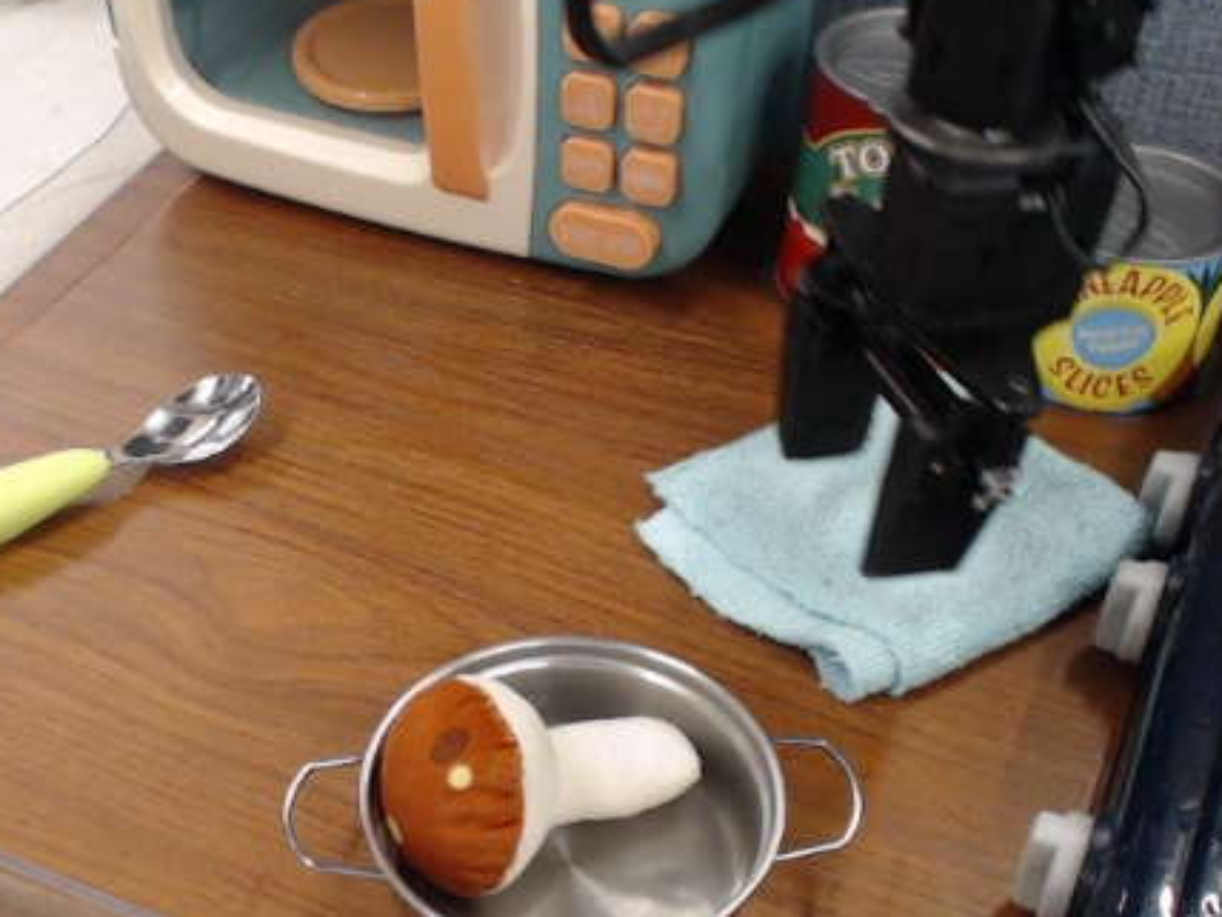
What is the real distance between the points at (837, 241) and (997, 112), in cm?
8.3
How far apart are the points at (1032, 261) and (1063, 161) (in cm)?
2.5
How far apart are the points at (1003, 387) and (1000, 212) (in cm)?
4.2
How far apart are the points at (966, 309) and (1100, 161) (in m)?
0.044
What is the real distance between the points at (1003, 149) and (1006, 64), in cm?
1.8
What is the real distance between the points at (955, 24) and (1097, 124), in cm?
4.7
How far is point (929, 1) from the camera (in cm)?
38.0
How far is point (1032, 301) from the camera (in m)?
0.419
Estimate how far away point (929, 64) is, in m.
0.387
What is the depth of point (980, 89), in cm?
38.2
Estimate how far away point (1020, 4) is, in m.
0.367
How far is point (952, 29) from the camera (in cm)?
38.0
